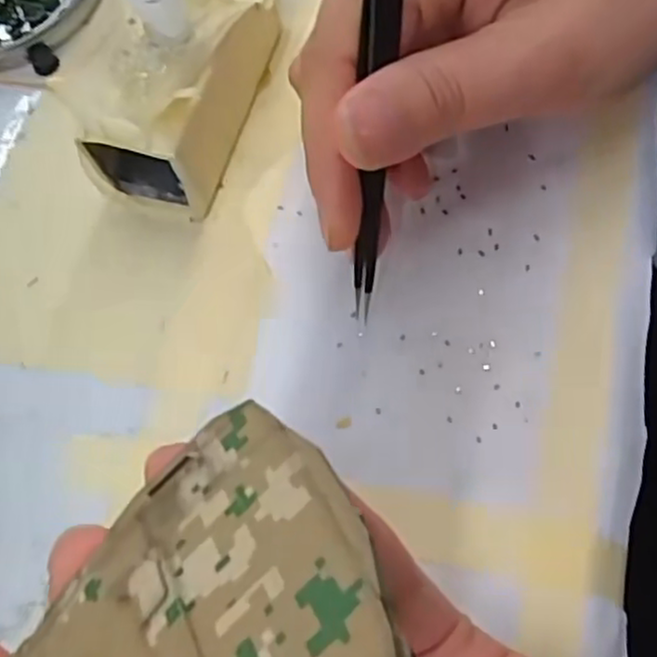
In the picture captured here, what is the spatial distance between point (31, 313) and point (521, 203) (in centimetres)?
14.8

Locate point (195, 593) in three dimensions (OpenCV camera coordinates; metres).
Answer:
(-0.016, 0.033, 0.092)

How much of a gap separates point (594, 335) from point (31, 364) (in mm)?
159

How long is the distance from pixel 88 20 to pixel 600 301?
197 millimetres

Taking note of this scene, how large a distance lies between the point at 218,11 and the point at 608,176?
0.403 ft

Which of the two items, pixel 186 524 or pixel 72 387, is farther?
pixel 72 387

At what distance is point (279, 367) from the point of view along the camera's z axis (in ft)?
0.659

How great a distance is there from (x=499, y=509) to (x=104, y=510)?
0.334 ft

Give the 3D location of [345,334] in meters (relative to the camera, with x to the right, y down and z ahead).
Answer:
(0.005, 0.002, 0.202)

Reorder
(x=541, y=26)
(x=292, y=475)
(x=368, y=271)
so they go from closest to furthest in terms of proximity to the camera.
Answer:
1. (x=292, y=475)
2. (x=541, y=26)
3. (x=368, y=271)

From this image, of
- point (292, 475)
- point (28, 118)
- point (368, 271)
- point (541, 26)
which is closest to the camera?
point (292, 475)

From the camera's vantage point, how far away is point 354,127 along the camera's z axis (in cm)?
15.1

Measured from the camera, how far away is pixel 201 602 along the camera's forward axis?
0.297ft

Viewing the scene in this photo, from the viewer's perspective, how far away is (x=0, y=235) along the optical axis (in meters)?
0.230

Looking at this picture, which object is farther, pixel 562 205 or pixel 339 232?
pixel 562 205

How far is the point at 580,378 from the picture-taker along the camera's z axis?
190mm

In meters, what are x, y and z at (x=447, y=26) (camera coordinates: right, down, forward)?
(0.029, -0.072, 0.170)

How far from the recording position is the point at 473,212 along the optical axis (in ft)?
0.690

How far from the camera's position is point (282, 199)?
0.220m

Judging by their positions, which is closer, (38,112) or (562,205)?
(562,205)

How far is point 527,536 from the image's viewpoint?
173 mm

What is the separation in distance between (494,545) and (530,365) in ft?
0.160

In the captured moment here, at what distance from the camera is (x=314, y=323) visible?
0.205 m
